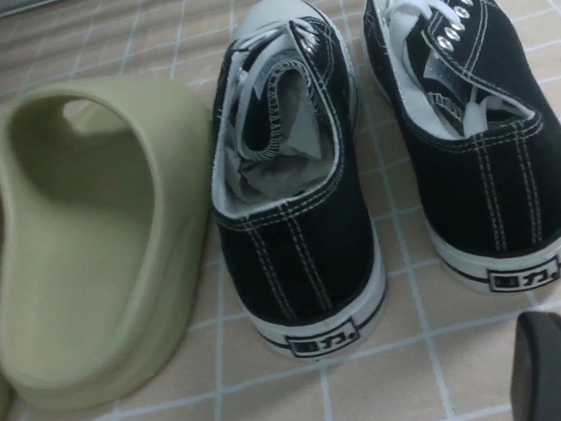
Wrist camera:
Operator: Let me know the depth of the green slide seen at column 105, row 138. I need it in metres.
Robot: 0.428 m
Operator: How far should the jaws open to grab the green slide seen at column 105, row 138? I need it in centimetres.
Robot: 9.9 cm
